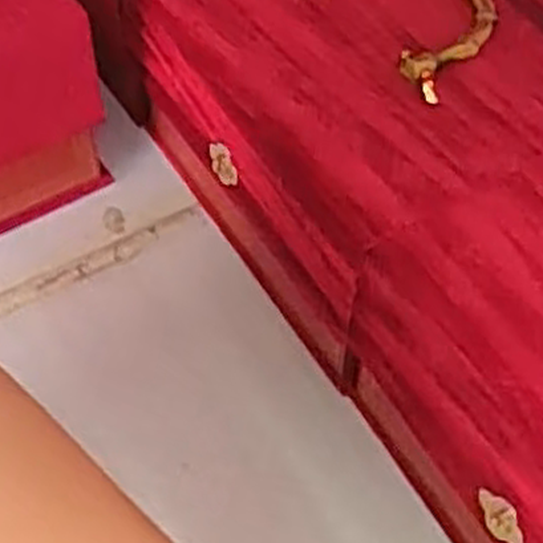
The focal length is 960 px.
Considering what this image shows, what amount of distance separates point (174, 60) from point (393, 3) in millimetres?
155

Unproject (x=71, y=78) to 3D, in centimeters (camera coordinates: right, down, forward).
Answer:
(-13.3, -12.9, 65.5)

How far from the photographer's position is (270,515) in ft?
2.019

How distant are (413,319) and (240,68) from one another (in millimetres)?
201

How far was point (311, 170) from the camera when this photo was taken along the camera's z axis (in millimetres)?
575

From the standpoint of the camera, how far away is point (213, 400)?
2.179 ft

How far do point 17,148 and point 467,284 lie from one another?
13.60 inches

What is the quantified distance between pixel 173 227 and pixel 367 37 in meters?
0.218

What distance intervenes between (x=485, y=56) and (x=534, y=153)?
94mm

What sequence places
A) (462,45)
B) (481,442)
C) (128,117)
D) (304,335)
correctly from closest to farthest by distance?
(481,442)
(462,45)
(304,335)
(128,117)

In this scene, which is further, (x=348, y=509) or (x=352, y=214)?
(x=348, y=509)

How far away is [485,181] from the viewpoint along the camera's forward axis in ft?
1.854

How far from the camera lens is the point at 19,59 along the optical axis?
662mm

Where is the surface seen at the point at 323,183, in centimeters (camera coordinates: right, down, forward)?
(3.1, -5.2, 56.9)

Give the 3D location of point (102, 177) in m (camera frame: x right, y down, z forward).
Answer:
(-0.131, -0.074, 0.767)

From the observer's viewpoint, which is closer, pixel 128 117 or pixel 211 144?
pixel 211 144

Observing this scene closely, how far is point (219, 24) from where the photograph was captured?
0.633 meters

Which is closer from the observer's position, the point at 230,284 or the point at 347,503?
the point at 347,503

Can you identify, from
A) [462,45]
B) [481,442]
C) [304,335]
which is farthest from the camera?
[304,335]

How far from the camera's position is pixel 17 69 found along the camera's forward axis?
665 mm

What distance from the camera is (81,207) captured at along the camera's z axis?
756 millimetres

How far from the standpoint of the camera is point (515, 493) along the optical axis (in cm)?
50.0

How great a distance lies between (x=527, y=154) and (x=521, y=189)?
24mm
